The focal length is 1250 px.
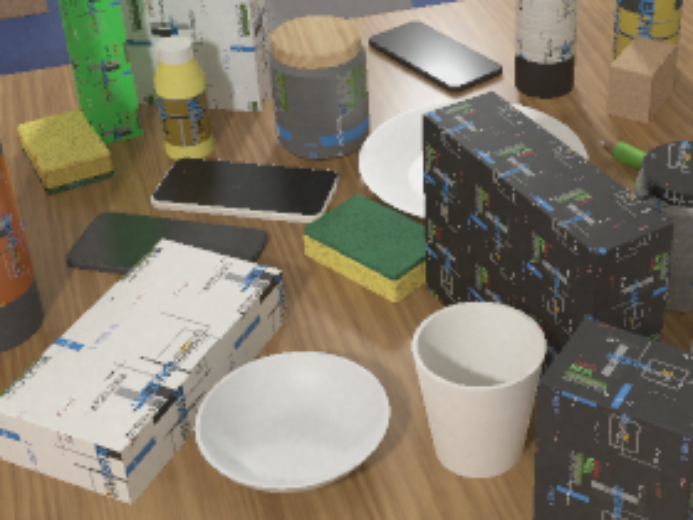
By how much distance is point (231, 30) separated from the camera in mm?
1186

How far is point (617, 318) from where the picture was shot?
79.5cm

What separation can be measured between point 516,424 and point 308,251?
293 mm

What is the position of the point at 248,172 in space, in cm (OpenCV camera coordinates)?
(-8.6, -7.9, 113.4)

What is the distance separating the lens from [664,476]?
667 mm

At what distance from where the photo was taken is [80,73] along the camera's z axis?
115.2 cm

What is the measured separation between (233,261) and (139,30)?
0.347m

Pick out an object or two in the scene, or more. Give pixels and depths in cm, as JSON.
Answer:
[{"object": "jar", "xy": [320, 87], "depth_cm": 110.6}, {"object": "box", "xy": [95, 30], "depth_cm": 113.3}]

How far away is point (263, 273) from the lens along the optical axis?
0.945m

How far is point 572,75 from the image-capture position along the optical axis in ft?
4.032

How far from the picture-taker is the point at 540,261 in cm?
81.7

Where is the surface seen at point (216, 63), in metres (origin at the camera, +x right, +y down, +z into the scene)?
(-0.123, -0.189, 1.211)

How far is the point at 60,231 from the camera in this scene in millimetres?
1091
